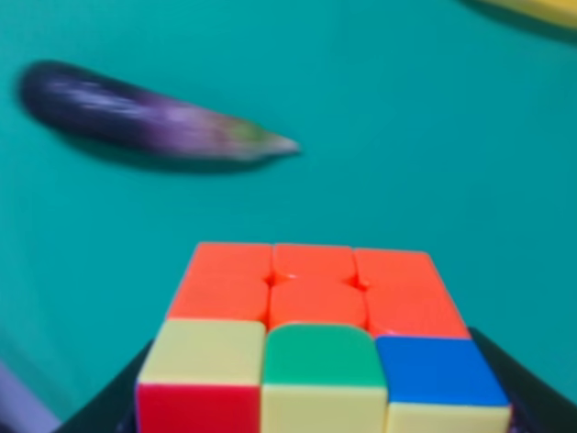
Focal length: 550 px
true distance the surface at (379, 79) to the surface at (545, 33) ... 98 mm
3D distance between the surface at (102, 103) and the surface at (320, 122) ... 129 mm
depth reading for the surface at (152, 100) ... 322 mm
